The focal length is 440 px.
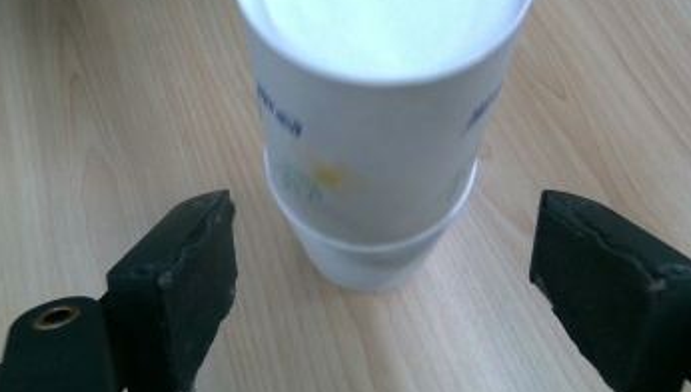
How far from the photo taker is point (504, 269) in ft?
0.775

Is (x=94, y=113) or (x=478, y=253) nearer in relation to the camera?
(x=478, y=253)

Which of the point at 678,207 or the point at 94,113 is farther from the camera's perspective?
the point at 94,113

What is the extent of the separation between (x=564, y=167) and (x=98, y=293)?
275 millimetres

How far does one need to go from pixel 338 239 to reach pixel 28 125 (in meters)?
0.248

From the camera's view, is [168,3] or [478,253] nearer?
[478,253]

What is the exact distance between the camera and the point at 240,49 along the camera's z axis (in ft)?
0.949

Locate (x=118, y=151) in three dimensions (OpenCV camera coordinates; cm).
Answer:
(-14.0, -2.8, 26.8)

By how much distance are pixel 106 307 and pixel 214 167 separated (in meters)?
0.202

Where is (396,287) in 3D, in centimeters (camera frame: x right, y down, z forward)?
(2.8, 4.9, 23.5)

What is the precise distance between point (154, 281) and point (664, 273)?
0.075 metres

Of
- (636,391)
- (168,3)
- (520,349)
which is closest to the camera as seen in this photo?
(636,391)

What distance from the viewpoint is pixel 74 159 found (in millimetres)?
267

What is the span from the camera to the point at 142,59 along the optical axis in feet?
0.949

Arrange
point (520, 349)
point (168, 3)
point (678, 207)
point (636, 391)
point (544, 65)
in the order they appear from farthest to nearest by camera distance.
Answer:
1. point (168, 3)
2. point (544, 65)
3. point (678, 207)
4. point (520, 349)
5. point (636, 391)

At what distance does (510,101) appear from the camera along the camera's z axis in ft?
0.884

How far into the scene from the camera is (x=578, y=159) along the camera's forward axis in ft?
0.837

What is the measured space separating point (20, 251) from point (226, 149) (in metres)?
0.130

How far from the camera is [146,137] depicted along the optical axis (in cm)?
27.1

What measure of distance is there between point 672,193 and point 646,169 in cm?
1.9

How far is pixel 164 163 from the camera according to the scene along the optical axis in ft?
0.867

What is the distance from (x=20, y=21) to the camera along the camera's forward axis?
304 millimetres

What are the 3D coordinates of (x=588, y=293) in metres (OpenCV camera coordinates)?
(0.044, 0.017, 0.078)
